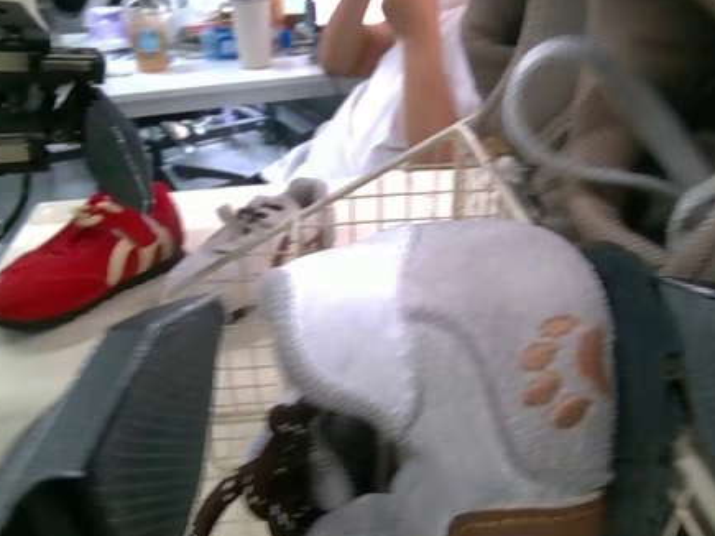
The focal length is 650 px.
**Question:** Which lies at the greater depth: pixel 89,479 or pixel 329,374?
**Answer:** pixel 329,374

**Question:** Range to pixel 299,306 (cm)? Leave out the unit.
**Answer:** 10.4

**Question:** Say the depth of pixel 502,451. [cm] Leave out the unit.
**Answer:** 9.0

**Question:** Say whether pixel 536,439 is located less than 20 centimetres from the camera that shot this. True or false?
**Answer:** true

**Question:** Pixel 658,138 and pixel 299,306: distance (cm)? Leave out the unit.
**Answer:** 6.6

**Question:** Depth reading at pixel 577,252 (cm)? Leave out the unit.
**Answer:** 10.4

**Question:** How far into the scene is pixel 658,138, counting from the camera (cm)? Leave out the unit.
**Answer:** 10.5

